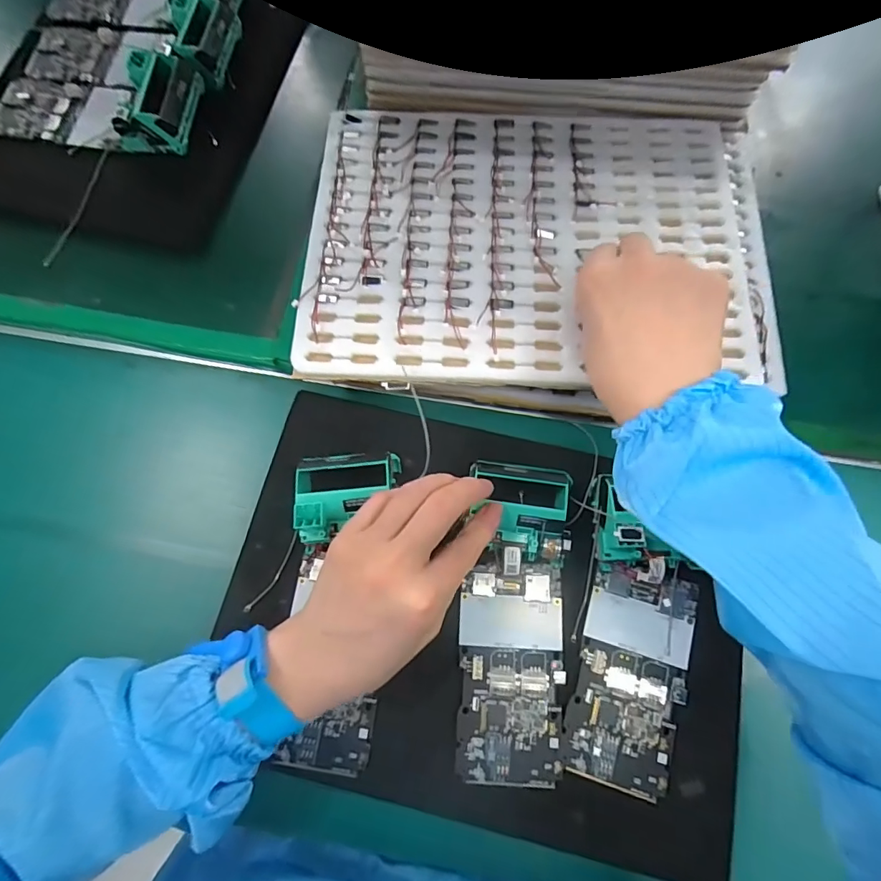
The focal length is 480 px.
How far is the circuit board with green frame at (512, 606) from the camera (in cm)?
31.3
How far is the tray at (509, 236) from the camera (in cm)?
35.3
